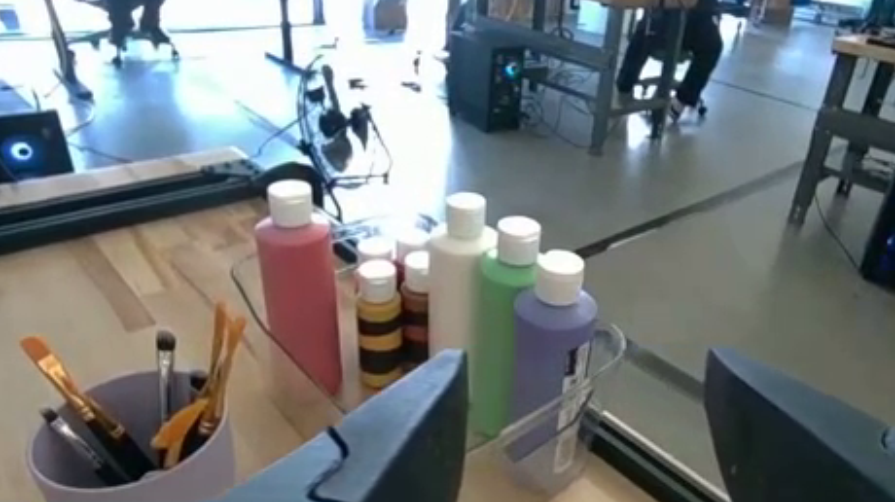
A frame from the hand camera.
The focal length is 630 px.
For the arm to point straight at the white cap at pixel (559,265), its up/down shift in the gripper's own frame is 2.6 inches down.
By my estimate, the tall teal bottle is 15.7 inches from the camera.
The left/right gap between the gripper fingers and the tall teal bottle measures 1.2 inches to the left.
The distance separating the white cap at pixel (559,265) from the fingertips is 9.9 inches.
